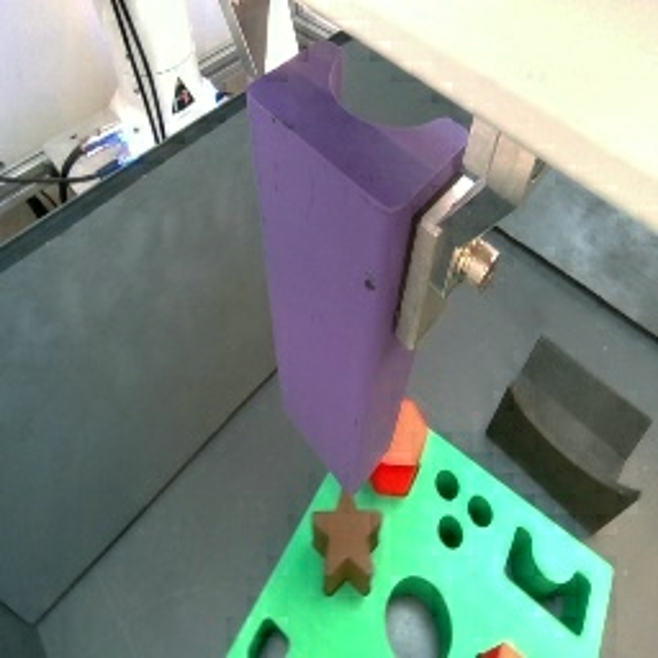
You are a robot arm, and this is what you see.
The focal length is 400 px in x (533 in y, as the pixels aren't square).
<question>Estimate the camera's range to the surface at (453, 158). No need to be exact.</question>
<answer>12 cm</answer>
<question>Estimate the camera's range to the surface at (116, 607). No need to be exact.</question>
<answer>36 cm</answer>
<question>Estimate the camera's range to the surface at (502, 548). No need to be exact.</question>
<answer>34 cm</answer>
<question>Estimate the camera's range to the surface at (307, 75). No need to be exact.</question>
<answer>14 cm</answer>
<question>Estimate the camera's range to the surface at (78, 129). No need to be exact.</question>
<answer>70 cm</answer>
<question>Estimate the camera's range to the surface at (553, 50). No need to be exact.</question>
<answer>6 cm</answer>
